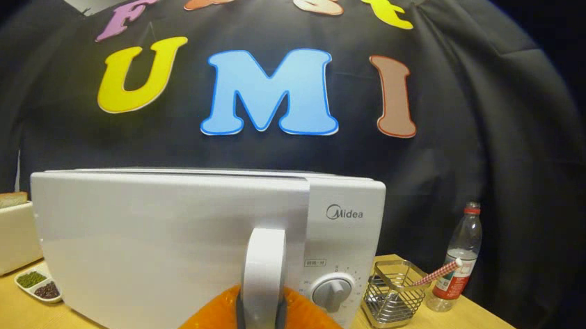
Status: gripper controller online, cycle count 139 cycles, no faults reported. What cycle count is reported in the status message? The reported cycle count is 139 cycles.
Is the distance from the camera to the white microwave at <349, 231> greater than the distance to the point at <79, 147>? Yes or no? No
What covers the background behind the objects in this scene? The background is covered by a black fabric backdrop with colourful letters on it.
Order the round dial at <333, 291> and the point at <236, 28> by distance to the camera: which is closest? The round dial at <333, 291>
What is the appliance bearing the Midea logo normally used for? It is normally used for heating or cooking food.
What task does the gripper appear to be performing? Gripping the microwave door handle.
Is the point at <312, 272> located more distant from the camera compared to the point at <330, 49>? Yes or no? No
